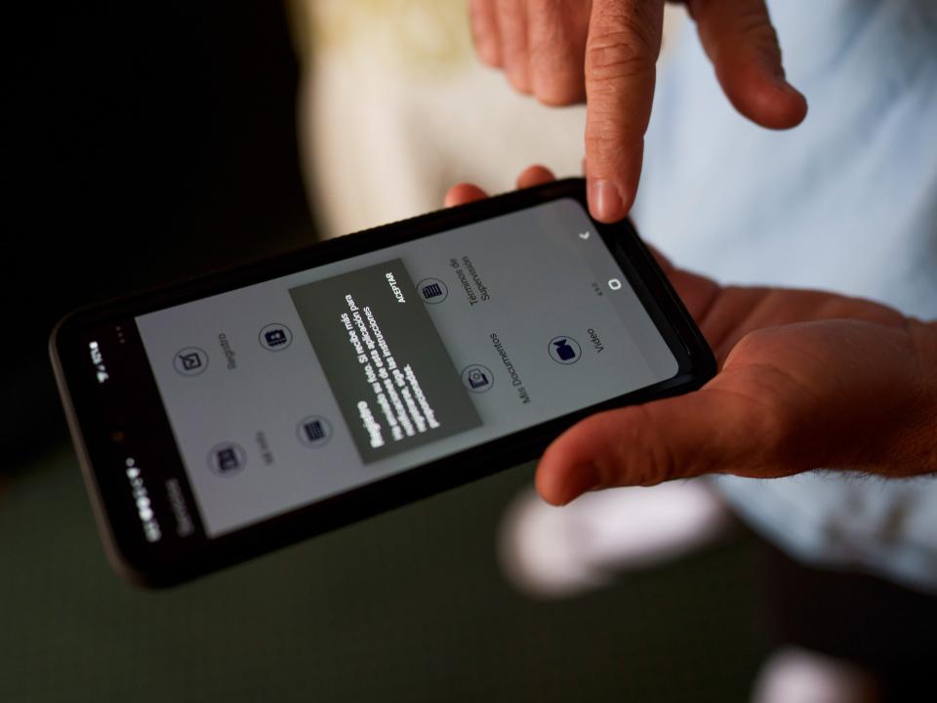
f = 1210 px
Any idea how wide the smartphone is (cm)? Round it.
6 cm

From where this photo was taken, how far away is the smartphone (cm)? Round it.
29 cm

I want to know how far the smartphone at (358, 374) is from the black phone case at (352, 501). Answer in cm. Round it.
3 cm

